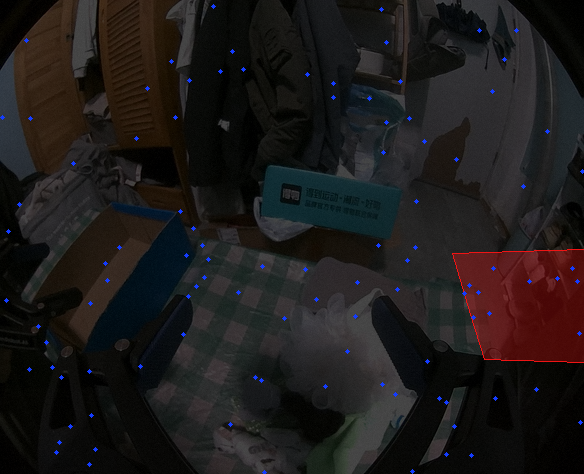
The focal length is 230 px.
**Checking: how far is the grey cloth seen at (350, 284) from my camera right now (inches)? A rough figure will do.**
13

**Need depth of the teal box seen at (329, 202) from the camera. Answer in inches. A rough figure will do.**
21

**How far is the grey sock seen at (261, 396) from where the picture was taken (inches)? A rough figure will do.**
8

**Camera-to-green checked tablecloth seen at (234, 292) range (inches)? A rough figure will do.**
15

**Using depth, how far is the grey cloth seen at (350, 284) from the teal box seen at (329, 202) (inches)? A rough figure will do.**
10

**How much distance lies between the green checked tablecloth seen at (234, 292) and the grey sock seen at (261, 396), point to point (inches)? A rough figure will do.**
8

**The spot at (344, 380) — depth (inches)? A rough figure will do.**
8

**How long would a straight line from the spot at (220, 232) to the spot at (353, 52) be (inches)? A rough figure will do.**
28

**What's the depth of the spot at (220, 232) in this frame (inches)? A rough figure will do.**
32

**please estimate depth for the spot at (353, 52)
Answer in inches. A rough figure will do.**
16

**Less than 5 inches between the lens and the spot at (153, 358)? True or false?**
true

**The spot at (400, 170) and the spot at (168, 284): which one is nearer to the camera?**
spot at (168, 284)

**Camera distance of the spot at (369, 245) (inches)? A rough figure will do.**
24

